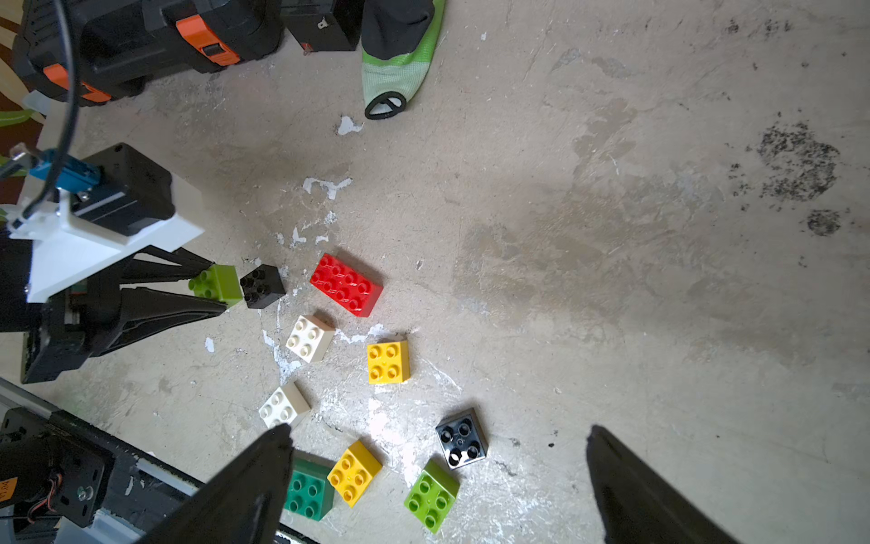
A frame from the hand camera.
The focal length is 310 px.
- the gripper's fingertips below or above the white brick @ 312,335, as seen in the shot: Below
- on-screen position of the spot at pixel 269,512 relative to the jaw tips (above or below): Below
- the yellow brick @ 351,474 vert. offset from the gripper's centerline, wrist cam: Down by 174 mm
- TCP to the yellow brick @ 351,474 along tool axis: 98 mm
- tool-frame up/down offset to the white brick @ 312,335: Down by 91 mm
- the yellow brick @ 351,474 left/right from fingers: Left by 70 mm
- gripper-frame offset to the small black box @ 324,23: Left by 113 mm, up by 158 mm and forward by 321 mm
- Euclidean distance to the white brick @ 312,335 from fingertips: 222 mm
